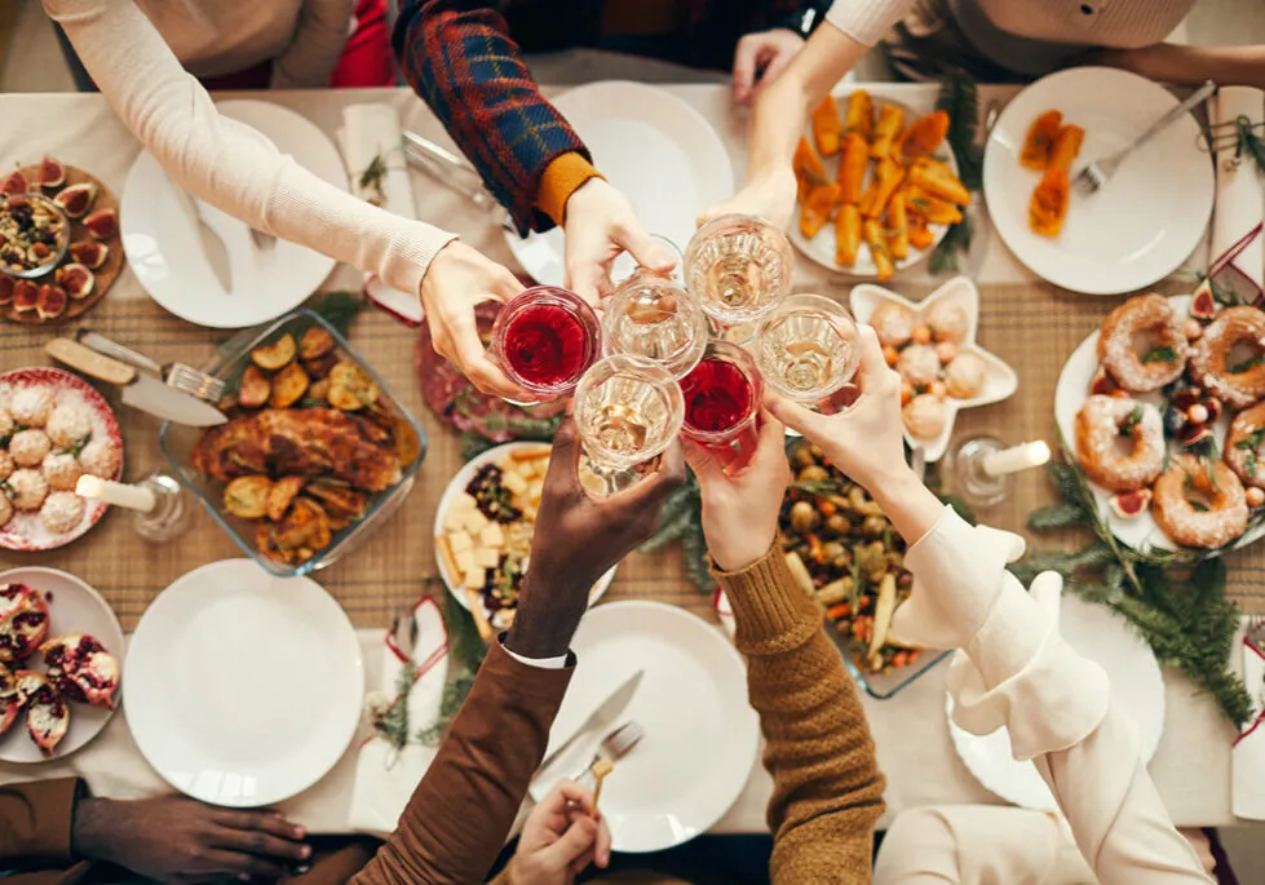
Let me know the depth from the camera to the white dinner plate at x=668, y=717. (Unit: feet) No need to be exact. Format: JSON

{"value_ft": 4}

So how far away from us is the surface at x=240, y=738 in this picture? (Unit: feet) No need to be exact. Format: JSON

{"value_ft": 4}

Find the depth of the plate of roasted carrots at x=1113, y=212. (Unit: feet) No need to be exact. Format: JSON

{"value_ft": 4}

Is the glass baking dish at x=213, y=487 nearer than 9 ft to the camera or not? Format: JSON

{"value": true}

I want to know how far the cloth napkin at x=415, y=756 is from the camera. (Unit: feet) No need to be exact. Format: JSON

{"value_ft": 4}

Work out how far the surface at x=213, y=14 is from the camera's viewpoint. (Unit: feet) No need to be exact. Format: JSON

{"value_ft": 4}

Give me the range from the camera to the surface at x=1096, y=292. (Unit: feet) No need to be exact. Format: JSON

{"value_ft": 4}

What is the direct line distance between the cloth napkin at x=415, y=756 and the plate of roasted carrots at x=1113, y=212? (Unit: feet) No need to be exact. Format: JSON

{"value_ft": 3}

